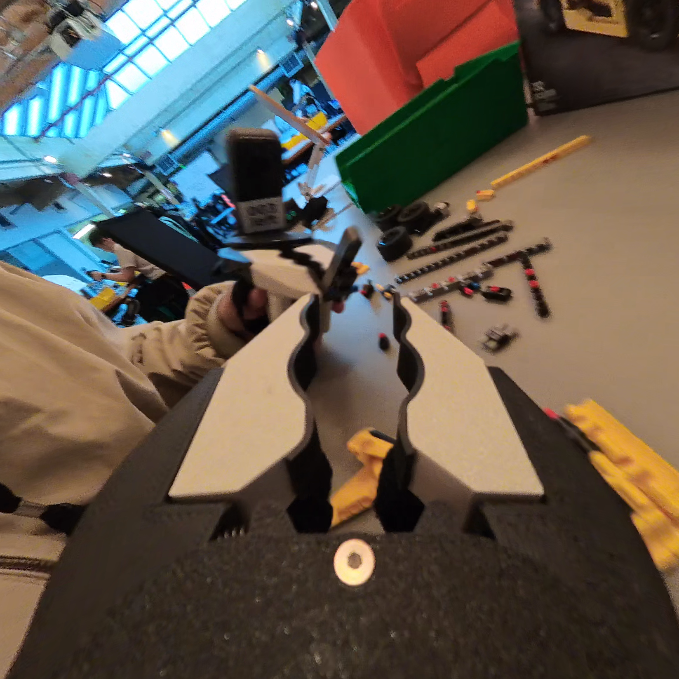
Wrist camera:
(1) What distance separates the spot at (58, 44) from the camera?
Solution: Estimated at 349 cm.
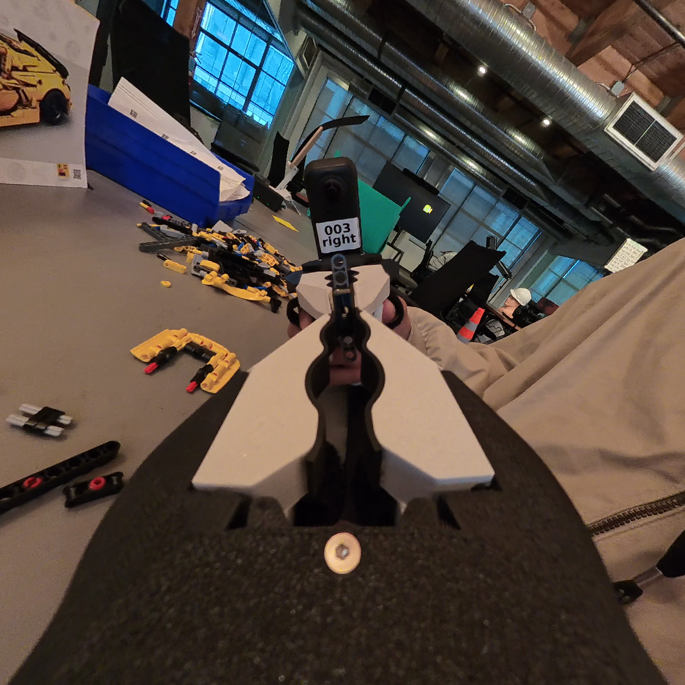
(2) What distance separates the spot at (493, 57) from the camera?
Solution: Estimated at 292 cm.
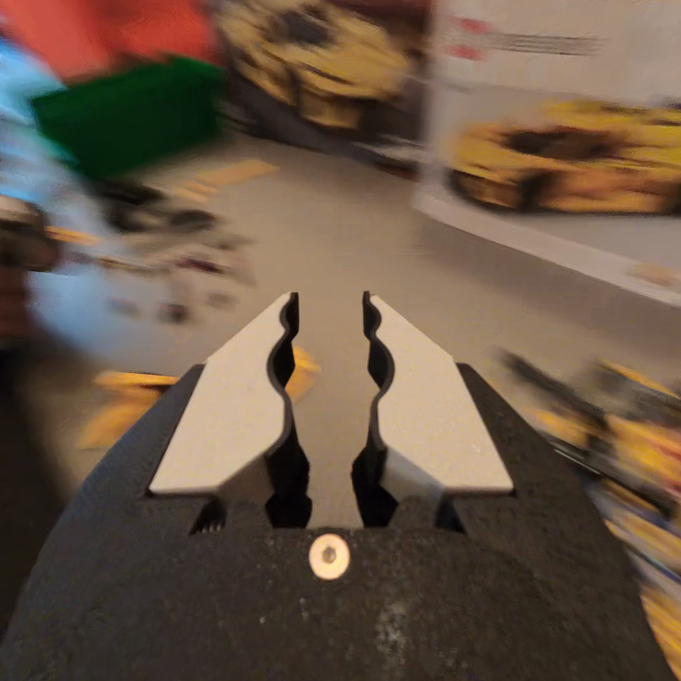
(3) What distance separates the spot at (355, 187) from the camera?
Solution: Estimated at 46 cm.
